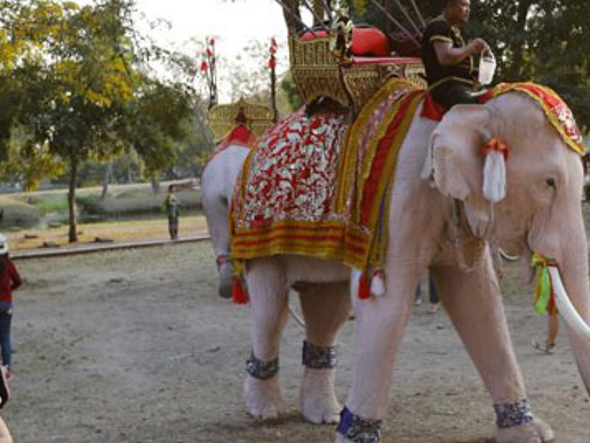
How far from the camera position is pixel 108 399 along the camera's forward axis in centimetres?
954

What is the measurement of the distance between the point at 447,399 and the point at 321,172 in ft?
8.12

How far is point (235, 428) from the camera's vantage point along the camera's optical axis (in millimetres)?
8079

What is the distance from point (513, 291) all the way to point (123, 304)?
20.4ft

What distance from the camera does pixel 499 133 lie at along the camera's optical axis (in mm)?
6290

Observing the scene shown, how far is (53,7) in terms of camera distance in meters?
17.2

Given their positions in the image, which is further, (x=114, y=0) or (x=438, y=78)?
(x=114, y=0)

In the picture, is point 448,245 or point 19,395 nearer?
point 448,245

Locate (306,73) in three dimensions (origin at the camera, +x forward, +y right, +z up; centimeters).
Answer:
(750, 9, 111)

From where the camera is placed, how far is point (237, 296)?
870 centimetres

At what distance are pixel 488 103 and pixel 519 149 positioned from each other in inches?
15.6

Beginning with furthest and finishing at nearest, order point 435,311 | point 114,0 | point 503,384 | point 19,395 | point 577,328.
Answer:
point 114,0 > point 435,311 > point 19,395 > point 503,384 > point 577,328

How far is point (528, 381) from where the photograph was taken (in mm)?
8903

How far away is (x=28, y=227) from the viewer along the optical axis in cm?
4392

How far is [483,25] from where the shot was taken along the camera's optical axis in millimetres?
15332

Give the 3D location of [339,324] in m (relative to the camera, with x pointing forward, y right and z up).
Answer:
(8.48, 0.38, -0.87)

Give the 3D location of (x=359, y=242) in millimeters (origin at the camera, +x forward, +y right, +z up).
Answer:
(6822, 438, -140)

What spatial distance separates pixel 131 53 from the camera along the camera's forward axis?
17.1 metres

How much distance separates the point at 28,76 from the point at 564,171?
14.3 metres

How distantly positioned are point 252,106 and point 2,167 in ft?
77.7

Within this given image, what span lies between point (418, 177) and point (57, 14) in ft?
39.2

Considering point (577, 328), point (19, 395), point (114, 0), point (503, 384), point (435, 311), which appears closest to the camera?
point (577, 328)

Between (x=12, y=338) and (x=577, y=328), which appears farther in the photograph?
(x=12, y=338)
